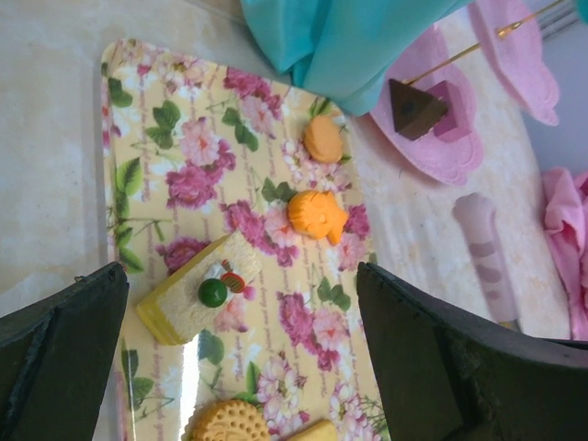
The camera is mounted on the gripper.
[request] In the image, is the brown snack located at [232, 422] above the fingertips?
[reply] No.
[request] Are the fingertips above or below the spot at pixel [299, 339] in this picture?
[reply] In the picture, the fingertips are above the spot at pixel [299, 339].
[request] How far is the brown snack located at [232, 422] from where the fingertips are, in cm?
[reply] I estimate 11 centimetres.
